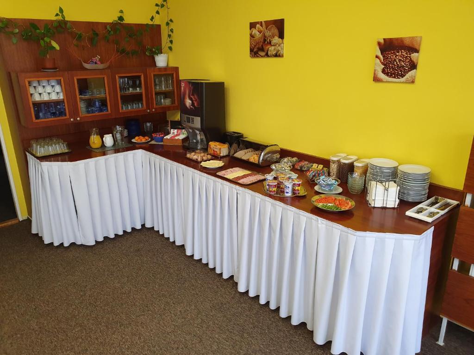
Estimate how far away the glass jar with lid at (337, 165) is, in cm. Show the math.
Edge pixels: (339, 153), (331, 177)
Actual size ≈ 16.6 cm
Apparent size = sqrt((339 - 331)^2 + (177 - 153)^2) = 25 px
Focal length ≈ 360 px
Distance = focal length * actual size / apparent size = 360 * 16.6 / 25 = 239.0 cm
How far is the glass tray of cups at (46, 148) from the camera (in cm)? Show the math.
Edge pixels: (28, 149), (67, 144)
Actual size ≈ 33.3 cm
Apparent size = sqrt((67 - 28)^2 + (149 - 144)^2) = 39 px
Distance = focal length * actual size / apparent size = 360 * 33.3 / 39 = 307.4 cm
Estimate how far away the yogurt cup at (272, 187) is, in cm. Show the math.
Edge pixels: (272, 179), (272, 194)
Actual size ≈ 8.7 cm
Apparent size = 194 - 179 = 15 px
Distance = focal length * actual size / apparent size = 360 * 8.7 / 15 = 208.8 cm
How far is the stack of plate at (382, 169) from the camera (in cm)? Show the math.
Edge pixels: (367, 169), (397, 169)
Actual size ≈ 17.4 cm
Apparent size = 397 - 367 = 30 px
Distance = focal length * actual size / apparent size = 360 * 17.4 / 30 = 208.8 cm
